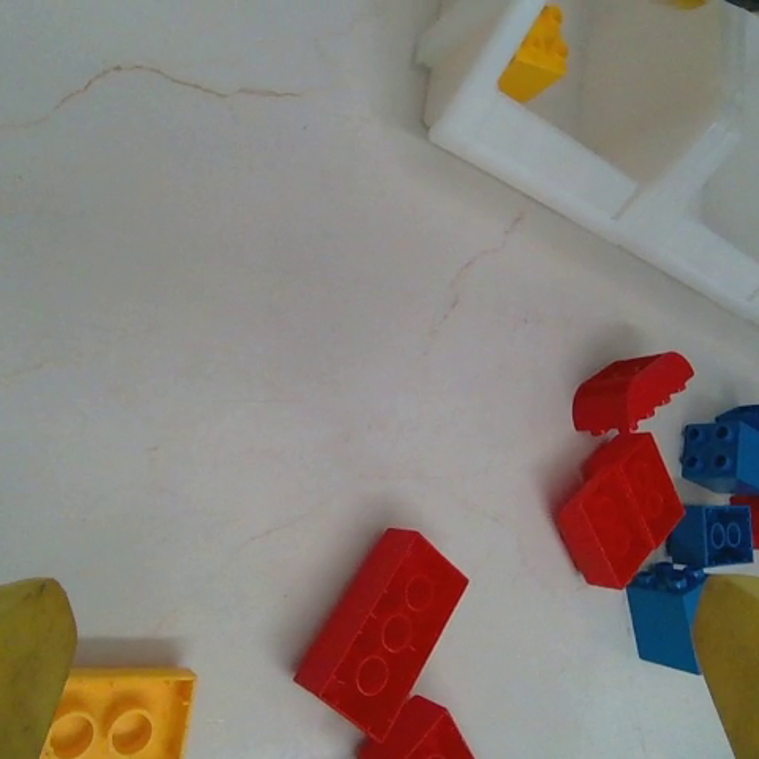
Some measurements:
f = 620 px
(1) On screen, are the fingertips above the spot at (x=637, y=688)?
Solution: yes
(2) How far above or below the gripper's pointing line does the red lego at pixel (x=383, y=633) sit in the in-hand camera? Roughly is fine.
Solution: down 0.10m
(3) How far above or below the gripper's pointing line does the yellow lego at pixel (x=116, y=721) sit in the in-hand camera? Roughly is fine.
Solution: down 0.09m
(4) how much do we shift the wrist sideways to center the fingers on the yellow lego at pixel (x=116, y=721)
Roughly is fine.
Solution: left 0.07m
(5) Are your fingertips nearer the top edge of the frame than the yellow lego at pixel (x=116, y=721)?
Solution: yes
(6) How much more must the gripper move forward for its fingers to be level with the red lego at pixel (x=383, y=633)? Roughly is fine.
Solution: 0.08m
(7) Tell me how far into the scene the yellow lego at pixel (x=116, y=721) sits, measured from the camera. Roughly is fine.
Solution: 0.17m
